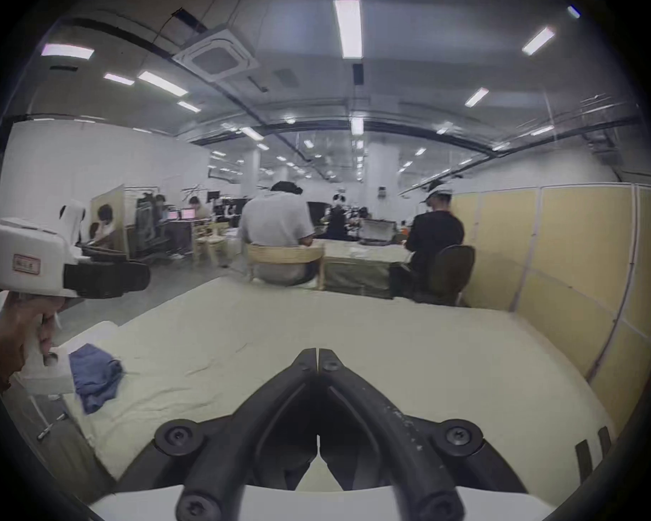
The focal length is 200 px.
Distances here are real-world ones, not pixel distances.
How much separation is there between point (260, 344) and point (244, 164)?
340.39 inches

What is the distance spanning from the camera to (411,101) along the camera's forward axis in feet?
16.890

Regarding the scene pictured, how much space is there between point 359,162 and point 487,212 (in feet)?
20.085

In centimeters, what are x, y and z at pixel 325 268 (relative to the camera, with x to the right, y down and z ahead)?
(-0.2, 8.3, 201.1)

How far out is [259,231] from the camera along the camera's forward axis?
1159 mm

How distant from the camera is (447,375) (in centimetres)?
50.3

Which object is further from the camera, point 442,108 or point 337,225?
point 442,108

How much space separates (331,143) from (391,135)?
96.73 inches

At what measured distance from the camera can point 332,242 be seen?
2.892 meters

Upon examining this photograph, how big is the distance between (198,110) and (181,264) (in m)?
6.258

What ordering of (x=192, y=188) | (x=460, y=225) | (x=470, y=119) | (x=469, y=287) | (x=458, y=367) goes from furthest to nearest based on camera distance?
(x=470, y=119), (x=192, y=188), (x=469, y=287), (x=460, y=225), (x=458, y=367)

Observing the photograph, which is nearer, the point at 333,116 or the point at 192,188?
the point at 192,188

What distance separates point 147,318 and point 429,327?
4.116 feet

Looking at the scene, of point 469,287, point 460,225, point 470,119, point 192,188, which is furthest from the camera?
point 470,119

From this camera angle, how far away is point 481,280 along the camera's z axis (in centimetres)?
177.4

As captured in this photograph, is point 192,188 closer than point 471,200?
No

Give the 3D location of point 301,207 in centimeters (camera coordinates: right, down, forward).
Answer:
(-14.5, -31.9, 117.8)

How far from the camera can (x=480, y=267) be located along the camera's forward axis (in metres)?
1.821

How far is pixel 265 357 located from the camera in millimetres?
577

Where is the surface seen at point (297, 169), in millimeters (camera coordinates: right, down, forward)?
(-1128, -3755, 7794)

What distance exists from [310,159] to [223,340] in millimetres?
8193

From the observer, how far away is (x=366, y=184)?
6.142 meters

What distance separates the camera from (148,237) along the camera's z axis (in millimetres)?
2566
